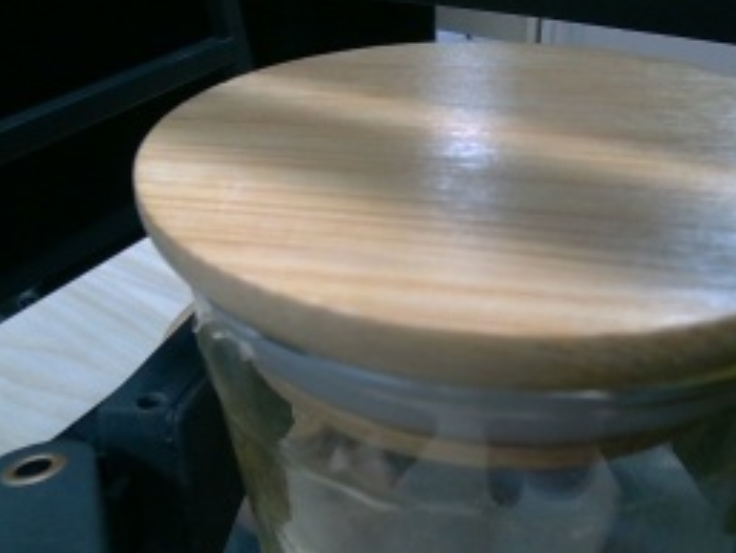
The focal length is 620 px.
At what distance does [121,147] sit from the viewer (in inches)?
49.21

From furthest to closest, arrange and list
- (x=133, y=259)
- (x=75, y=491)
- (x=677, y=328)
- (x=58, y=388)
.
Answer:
(x=133, y=259) > (x=58, y=388) > (x=75, y=491) > (x=677, y=328)

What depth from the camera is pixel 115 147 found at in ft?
4.079

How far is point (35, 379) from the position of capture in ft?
1.047

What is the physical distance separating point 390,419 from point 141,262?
1.238 ft

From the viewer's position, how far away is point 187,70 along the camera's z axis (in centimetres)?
26.3

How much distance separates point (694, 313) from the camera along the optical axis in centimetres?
3.6

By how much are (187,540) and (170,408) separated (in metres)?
0.016

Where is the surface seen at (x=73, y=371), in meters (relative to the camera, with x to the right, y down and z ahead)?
(-0.146, 0.047, 0.321)

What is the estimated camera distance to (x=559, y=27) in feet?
4.922

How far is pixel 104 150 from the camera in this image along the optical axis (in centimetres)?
122.8

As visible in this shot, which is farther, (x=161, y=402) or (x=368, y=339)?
(x=161, y=402)

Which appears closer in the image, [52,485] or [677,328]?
[677,328]

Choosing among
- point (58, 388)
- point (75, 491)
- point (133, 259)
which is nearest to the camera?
point (75, 491)

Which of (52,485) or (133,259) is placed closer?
(52,485)

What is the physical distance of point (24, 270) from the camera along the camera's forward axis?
1259mm

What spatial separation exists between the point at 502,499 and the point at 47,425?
0.299 metres

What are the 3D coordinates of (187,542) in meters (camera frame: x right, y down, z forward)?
(-0.020, 0.030, 0.071)

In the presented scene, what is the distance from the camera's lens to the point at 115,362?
323 mm

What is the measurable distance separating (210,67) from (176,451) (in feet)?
0.764

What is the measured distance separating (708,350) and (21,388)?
0.341 meters

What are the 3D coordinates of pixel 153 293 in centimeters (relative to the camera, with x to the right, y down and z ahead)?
(-12.2, 1.0, 36.8)

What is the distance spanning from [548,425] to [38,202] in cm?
133.5
